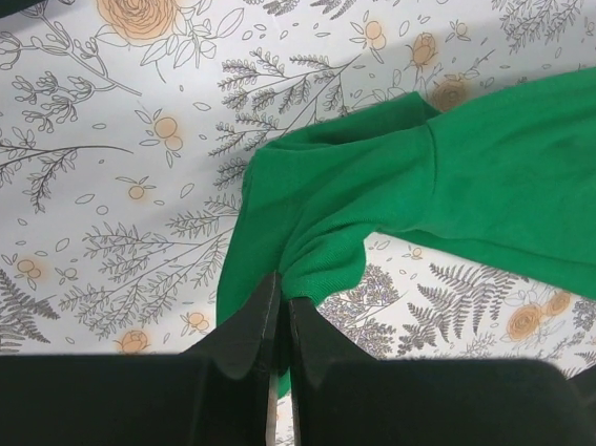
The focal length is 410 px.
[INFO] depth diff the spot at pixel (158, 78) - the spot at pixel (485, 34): -0.054 m
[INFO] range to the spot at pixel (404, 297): 0.337 m
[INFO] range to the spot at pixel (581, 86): 0.293 m
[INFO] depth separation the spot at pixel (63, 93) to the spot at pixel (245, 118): 0.035 m
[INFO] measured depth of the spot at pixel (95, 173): 0.232 m
